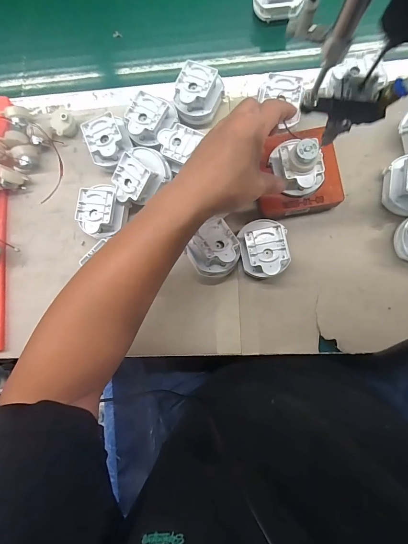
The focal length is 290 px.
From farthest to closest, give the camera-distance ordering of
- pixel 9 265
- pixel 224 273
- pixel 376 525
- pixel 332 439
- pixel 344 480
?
pixel 9 265 → pixel 224 273 → pixel 332 439 → pixel 344 480 → pixel 376 525

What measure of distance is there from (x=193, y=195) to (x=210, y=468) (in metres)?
0.226

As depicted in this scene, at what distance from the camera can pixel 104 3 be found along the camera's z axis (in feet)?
2.162

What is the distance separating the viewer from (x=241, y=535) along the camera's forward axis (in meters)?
0.196

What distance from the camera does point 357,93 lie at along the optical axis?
198 millimetres

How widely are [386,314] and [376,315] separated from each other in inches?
0.50

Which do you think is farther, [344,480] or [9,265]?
[9,265]

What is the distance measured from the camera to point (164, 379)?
0.525m

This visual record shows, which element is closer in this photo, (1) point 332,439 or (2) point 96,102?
(1) point 332,439

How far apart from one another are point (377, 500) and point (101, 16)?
3.122ft

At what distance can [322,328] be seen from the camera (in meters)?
0.359

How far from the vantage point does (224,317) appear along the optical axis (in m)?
0.377

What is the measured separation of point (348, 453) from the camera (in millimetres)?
242

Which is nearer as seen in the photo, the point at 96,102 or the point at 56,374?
the point at 56,374

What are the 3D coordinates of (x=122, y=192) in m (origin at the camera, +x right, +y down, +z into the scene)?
(-0.103, -0.101, 0.367)

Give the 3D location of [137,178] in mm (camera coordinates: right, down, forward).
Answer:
(-81, -114, 354)

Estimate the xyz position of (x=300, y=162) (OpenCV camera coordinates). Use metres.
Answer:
(0.106, -0.120, 0.319)

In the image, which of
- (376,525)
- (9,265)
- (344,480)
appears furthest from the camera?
(9,265)

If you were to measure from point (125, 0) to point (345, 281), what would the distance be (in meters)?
0.790

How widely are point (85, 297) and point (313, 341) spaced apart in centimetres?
27.1

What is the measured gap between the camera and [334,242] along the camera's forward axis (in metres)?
0.373

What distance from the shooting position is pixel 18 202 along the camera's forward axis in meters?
0.423

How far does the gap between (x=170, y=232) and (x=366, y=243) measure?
26.6 centimetres
